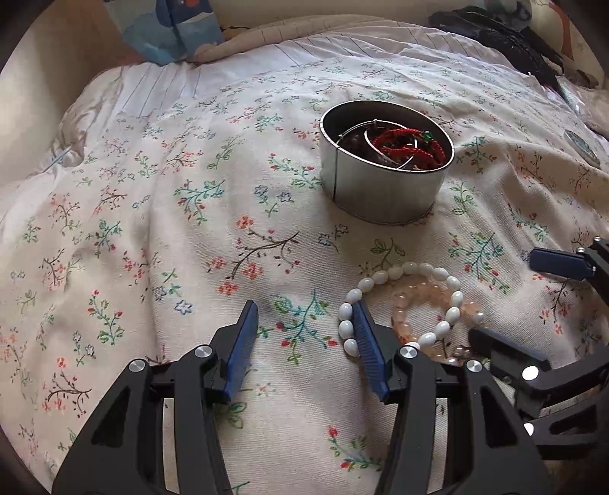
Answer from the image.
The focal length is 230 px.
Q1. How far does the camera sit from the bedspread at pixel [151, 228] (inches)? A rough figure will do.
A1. 6in

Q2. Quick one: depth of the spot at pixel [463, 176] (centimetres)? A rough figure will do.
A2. 16cm

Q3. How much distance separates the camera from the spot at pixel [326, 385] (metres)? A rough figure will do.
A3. 0.10m

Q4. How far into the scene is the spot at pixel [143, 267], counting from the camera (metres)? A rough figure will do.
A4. 0.17m

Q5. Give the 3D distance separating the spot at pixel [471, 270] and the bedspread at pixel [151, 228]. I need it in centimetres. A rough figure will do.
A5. 23cm

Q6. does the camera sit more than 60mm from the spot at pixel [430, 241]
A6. yes

